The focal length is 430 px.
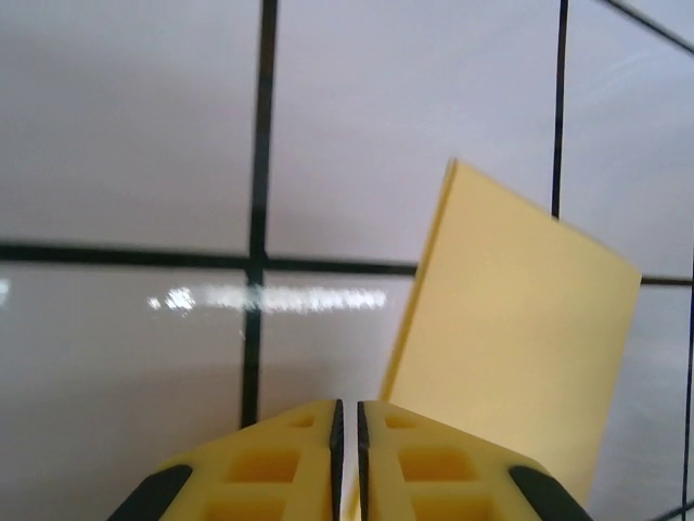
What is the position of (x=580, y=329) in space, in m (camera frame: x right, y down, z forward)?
(0.082, 0.023, 0.149)

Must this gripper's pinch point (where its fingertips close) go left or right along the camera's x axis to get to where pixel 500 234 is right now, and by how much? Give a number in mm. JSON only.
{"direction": "right", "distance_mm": 45}

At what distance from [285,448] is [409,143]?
7.8cm

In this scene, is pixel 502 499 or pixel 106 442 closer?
pixel 502 499

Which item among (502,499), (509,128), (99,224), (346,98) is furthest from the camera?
(509,128)

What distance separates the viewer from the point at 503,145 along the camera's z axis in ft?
0.420

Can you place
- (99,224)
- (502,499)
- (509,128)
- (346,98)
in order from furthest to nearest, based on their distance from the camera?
(509,128) → (346,98) → (99,224) → (502,499)

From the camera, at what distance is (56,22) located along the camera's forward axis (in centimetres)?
7.4

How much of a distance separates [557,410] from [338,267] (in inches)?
3.83

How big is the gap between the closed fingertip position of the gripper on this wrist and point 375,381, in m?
0.016

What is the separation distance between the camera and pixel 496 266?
0.127 meters

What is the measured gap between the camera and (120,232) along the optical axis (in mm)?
79

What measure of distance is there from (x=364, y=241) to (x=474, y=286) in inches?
1.53

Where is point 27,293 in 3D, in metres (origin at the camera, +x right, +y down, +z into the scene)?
(-0.054, 0.005, 0.072)

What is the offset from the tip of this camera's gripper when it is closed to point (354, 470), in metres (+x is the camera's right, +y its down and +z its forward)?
(0.001, 0.016, 0.010)

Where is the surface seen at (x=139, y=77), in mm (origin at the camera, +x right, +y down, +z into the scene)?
(-39, -35, 80)

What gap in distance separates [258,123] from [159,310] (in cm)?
4.4

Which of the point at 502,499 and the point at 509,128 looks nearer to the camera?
the point at 502,499

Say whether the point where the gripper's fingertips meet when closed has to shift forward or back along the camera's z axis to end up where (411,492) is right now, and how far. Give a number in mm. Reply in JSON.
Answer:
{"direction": "back", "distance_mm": 36}

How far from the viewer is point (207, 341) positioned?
0.286 ft

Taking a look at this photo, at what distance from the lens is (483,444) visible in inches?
2.76

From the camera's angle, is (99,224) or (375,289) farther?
(375,289)

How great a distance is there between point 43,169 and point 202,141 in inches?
1.09

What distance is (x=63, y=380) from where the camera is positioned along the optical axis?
75mm

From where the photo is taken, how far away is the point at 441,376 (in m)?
0.118

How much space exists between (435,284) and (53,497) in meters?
0.093

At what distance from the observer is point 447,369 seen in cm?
11.9
